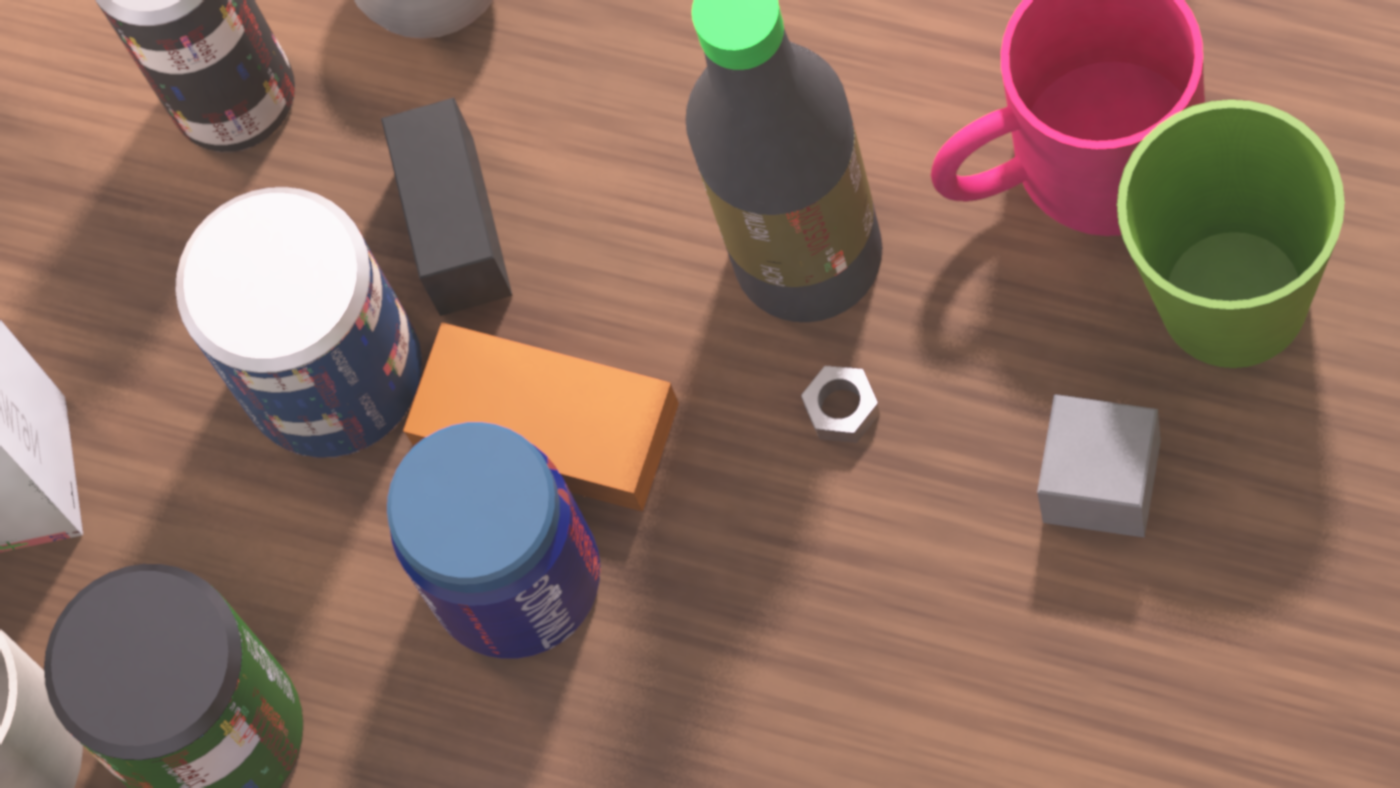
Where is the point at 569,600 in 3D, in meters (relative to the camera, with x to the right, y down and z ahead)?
(-0.049, 0.078, 1.576)

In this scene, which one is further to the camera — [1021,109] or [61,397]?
[61,397]

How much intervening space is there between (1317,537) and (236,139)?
46.1cm

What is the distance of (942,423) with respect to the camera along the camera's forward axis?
1618mm

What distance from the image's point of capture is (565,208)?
5.477 feet

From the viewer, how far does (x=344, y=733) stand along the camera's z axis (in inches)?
63.35

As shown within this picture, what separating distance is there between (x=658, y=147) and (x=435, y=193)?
0.098 metres

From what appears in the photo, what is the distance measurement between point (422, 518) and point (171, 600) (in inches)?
3.78

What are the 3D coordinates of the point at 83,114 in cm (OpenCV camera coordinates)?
(-25.3, -11.5, 171.2)

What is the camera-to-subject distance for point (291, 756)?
159.6 cm

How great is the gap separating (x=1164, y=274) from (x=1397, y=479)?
4.70 inches

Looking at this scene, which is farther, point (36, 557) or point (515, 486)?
point (36, 557)

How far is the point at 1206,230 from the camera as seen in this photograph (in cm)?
162.0

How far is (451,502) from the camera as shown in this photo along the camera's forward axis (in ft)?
5.015

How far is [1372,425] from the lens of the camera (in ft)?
5.234

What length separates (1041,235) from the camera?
5.376 feet
